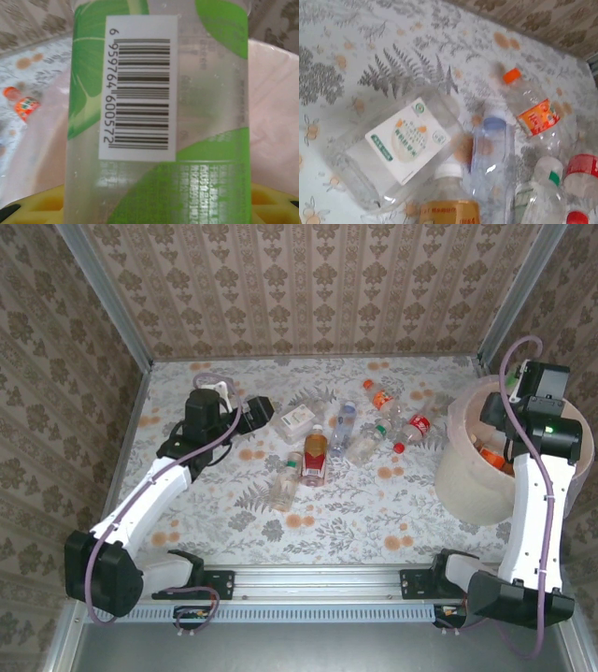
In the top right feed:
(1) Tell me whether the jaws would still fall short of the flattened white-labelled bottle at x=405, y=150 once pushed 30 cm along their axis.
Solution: No.
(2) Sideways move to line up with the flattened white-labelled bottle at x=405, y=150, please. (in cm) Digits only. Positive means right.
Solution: -4.4
